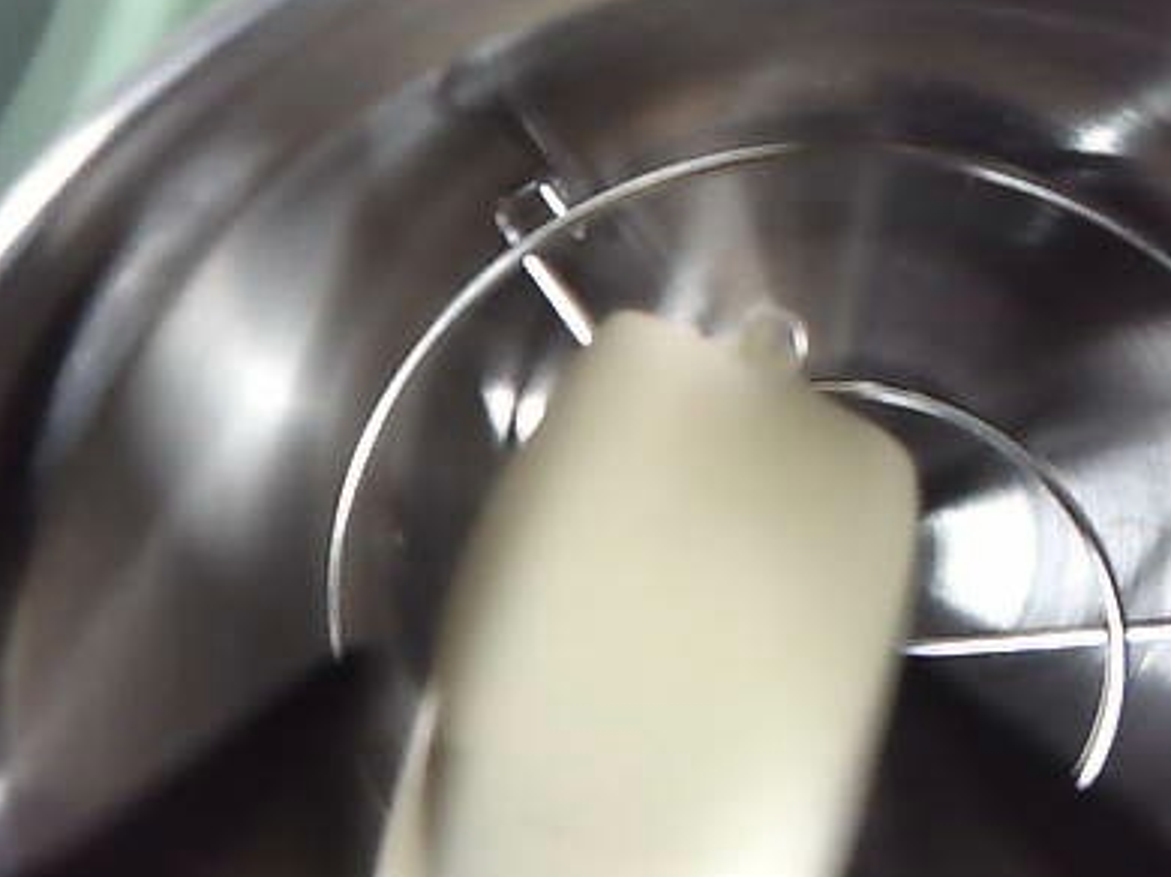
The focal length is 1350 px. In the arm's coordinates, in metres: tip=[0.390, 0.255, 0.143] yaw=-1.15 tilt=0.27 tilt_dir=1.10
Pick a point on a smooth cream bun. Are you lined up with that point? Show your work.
Smooth cream bun: at (656, 641)
Spot straight below the gripper: (629, 690)
Offset right in the image ≈ 0.006 m
Offset up in the image ≈ 0.013 m
Image right, in the arm's axes = (cos(yaw), sin(yaw)) = (cos(-1.15), sin(-1.15)) = (0.408, -0.913)
Image up, in the arm's axes = (-sin(yaw), cos(yaw)) = (0.913, 0.408)
Move = offset right × image right + offset up × image up = 0.006 × (0.408, -0.913) + 0.013 × (0.913, 0.408) = (0.014, 0.000) m
Target = tip + move = (0.390, 0.255) + (0.014, 0.000) = (0.404, 0.255) m
Length of the move = √(0.014² + 0.000²) = 0.014 m
Lined up (within 0.02 m)? 0.014 < 0.02, so yes
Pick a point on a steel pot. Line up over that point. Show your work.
Steel pot: at (85, 310)
Spot straight below the gripper: (629, 690)
Offset right in the image ≈ -0.038 m
Offset up in the image ≈ 0.036 m
Image right, in the arm's axes = (cos(yaw), sin(yaw)) = (cos(-1.15), sin(-1.15)) = (0.408, -0.913)
Image up, in the arm's axes = (-sin(yaw), cos(yaw)) = (0.913, 0.408)
Move = offset right × image right + offset up × image up = -0.038 × (0.408, -0.913) + 0.036 × (0.913, 0.408) = (0.017, 0.049) m
Target = tip + move = (0.390, 0.255) + (0.017, 0.049) = (0.407, 0.304) m
Length of the move = √(0.017² + 0.049²) = 0.052 m
Lined up already (within 0.02 m)? 0.052 ≥ 0.02, so no
